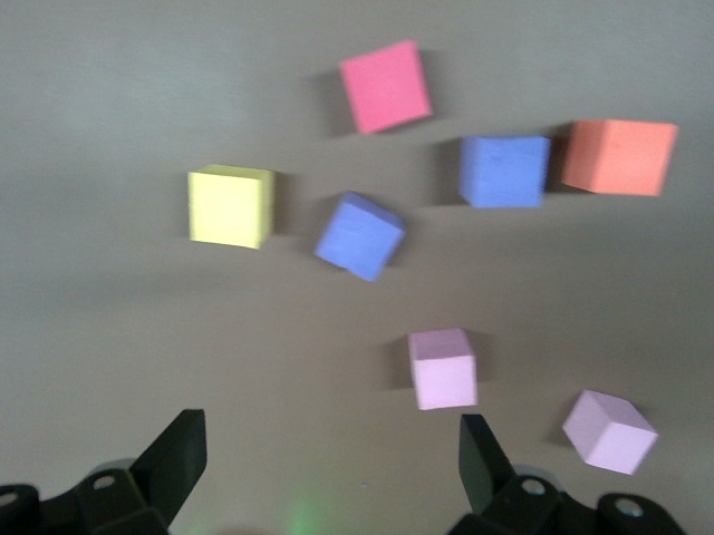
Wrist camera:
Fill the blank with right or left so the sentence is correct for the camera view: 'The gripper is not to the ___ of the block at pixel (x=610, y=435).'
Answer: Right
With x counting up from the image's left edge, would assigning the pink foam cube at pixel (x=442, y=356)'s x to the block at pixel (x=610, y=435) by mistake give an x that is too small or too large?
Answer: Too small
